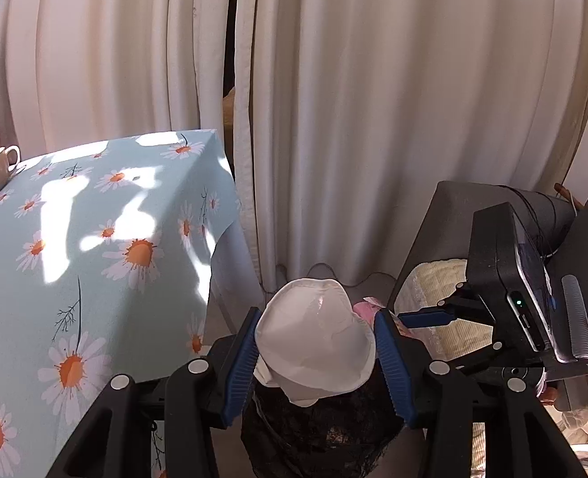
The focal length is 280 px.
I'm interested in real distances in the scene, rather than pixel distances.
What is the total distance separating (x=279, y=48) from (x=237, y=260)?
0.521 meters

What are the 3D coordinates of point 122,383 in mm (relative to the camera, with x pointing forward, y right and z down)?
(65, -55, 44)

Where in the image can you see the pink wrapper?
(365,310)

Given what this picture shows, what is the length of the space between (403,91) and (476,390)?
79.2cm

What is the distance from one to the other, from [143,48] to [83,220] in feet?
2.285

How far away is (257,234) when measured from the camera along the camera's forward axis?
0.931 m

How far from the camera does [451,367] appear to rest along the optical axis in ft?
0.228

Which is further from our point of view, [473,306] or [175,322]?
[175,322]

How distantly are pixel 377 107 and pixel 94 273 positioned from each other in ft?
2.522

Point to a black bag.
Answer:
(318, 442)

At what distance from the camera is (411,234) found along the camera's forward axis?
0.975 meters

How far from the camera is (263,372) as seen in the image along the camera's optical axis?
12.2 centimetres

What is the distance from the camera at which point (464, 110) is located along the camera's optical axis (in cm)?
65.3

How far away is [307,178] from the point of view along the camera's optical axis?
834mm

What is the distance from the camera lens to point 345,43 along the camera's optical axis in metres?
0.604

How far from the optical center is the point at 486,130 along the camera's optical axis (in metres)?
0.694

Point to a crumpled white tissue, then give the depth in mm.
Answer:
[316,340], 105 mm

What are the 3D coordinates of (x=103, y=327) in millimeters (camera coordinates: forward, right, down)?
(136, -121, 54)

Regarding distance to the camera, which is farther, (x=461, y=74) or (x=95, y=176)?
(x=461, y=74)

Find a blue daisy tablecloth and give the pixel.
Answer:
[73, 245]

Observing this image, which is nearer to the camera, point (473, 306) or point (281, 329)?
point (281, 329)
